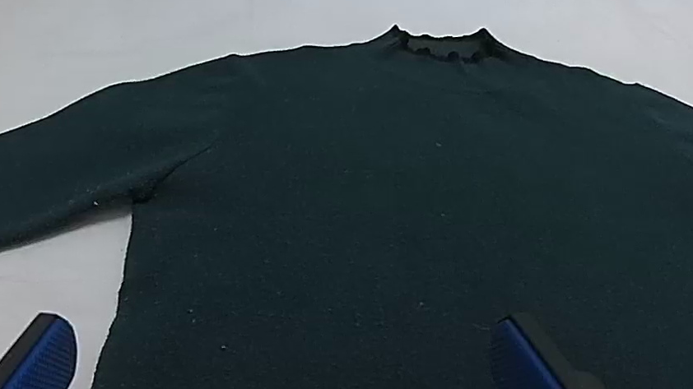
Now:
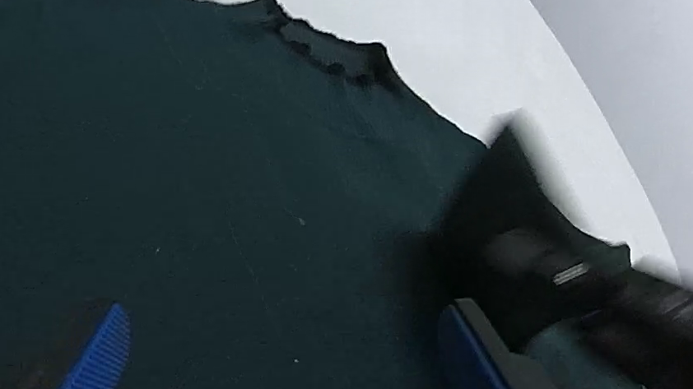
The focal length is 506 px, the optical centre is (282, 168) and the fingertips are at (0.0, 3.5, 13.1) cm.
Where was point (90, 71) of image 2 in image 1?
[288, 97]
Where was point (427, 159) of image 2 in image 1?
[542, 93]
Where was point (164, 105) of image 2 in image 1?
[336, 102]
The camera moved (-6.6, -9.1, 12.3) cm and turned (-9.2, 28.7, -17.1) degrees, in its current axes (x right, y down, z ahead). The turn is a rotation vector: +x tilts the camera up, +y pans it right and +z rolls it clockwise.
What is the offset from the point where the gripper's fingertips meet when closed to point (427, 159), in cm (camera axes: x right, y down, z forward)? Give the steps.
Same point in image 1: (542, 93)
Lens distortion: too large to triangulate
Depth by eye ≈ 31.5 cm
Right of the camera ≈ 9.3 cm
Down from the camera ≈ -0.6 cm
Offset = (right, down, depth) − fingertips = (9.3, -0.6, 31.5) − (0.0, 3.5, 13.1) = (9.3, -4.1, 18.4) cm
Is that point where the fingertips would close? no
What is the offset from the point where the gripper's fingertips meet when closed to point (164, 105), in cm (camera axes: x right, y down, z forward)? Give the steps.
Same point in image 1: (336, 102)
Lens distortion: small
Corrected for the turn = (336, 102) rotated by (9.2, -28.7, 17.1) degrees = (105, -11)
Shift in y = -11 − 105 = -116 px
Pixels from centre = -11 − 168 = -179 px
Depth = (focal length × move down − pixels from centre × move ahead) ÷ shift = (506 × (-9.1) − (-179) × 12.3) ÷ (-116) = (-4604.6 − (-2201.7)) ÷ (-116) = -2402.9 ÷ (-116) = 20.7 cm
Right of the camera = (x − centre x) × depth ÷ focal length = (164 − 282) × 20.7 ÷ 506 = -4.8 cm
Down from the camera = (y − centre y) × depth ÷ focal length = (105 − 168) × 20.7 ÷ 506 = -2.6 cm
Offset = (right, down, depth) − fingertips = (-4.8, -2.6, 20.7) − (0.0, 3.5, 13.1) = (-4.8, -6.1, 7.6) cm
Is that point where the fingertips would close? no
